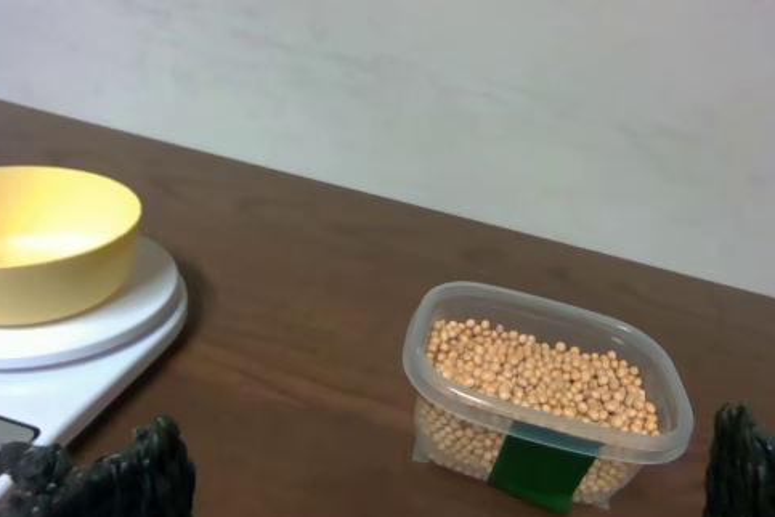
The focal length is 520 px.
### Is the bowl @ 32,223 within 10 in of the gripper fingertips along a straight line? True or false?
false

### Please determine whether the scale @ 24,379 exceeds 6.6 in in straight-line distance from the gripper's fingertips. True or false?
true

